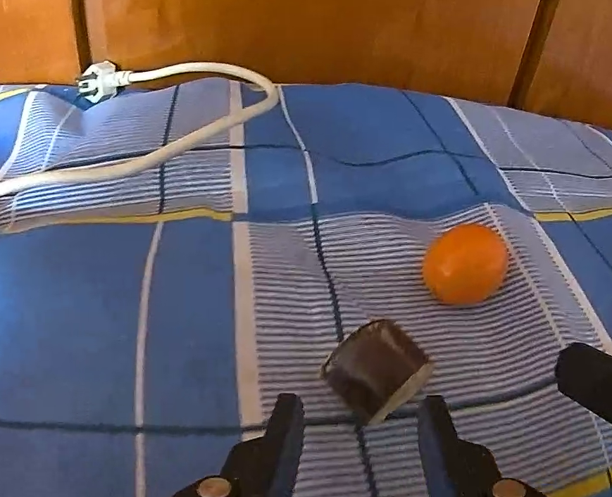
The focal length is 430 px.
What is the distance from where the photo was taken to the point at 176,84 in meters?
0.296

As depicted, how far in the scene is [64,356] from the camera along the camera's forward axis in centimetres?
14.8

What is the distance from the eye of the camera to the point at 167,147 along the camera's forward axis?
17.9 cm

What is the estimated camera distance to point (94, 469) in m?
0.120

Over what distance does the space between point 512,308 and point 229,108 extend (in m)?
0.204

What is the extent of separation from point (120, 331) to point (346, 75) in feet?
0.910

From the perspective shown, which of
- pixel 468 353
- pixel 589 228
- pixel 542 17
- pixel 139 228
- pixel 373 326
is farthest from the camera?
pixel 542 17

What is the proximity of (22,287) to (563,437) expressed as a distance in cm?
23.5

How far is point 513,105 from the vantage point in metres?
0.384

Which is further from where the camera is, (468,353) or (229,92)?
(229,92)

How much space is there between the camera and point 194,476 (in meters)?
0.123

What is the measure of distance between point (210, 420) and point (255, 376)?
0.023 meters

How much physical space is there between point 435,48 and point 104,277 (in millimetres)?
313

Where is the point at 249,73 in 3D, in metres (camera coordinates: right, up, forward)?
(-0.038, 0.113, 0.263)

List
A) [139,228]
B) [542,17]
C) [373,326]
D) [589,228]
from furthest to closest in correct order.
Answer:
[542,17], [589,228], [139,228], [373,326]

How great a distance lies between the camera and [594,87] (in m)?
0.363

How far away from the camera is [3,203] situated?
21.1 cm

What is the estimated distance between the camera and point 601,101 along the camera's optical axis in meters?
0.375

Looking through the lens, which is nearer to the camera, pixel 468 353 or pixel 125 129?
pixel 468 353

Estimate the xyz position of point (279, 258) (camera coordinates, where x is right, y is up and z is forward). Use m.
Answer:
(-0.012, -0.004, 0.192)

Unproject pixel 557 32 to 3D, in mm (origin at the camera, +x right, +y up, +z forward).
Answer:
(227, 213, 322)

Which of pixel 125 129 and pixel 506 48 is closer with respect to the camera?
pixel 125 129
